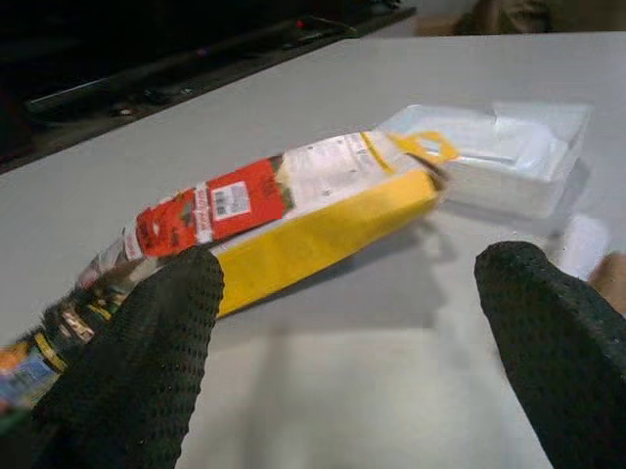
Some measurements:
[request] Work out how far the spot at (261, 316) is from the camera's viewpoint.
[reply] approx. 221 mm
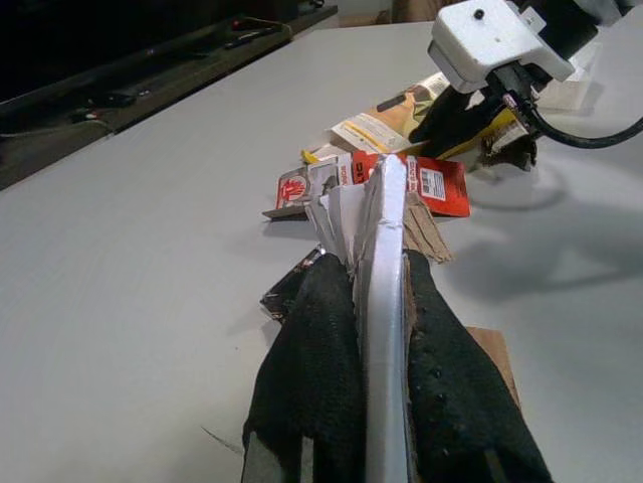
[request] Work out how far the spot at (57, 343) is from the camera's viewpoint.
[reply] approx. 263 mm
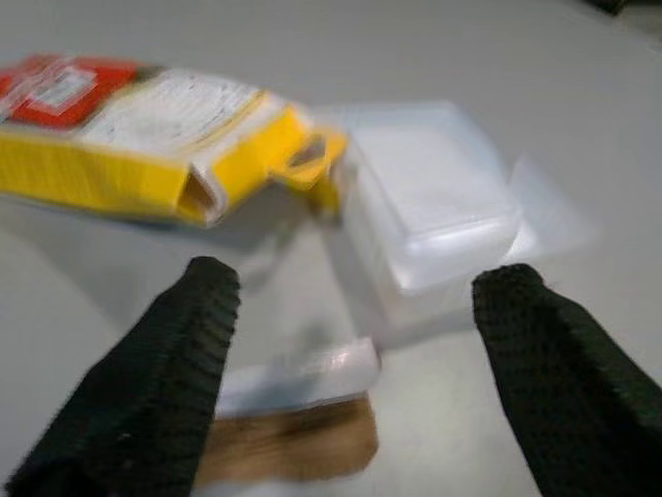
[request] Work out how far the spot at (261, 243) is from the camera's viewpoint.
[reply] approx. 230 mm
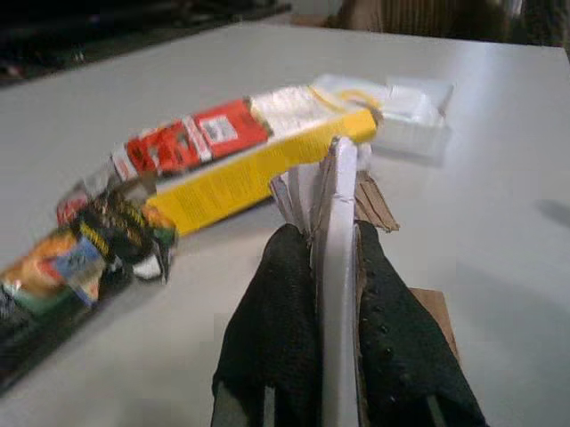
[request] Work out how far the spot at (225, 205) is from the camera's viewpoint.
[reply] approx. 235 mm
